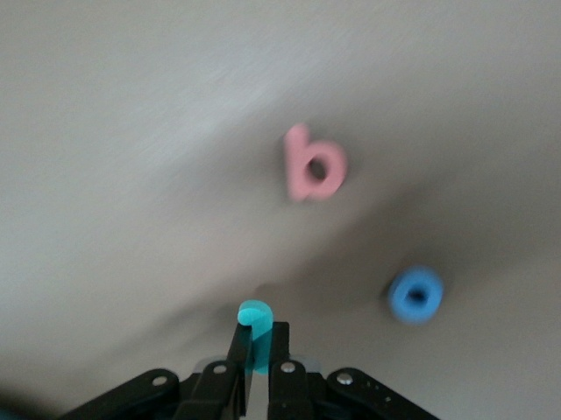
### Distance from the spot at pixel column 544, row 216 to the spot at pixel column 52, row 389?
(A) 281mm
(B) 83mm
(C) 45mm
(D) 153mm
(A) 281mm

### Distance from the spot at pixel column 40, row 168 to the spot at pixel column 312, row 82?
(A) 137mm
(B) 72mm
(A) 137mm

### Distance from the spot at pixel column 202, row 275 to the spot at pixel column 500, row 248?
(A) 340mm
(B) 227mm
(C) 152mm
(C) 152mm

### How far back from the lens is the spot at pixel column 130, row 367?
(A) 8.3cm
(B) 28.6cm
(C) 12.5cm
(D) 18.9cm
(D) 18.9cm

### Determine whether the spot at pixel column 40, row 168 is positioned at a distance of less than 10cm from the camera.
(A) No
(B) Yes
(A) No

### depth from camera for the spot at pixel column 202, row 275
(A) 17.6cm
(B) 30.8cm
(A) 17.6cm

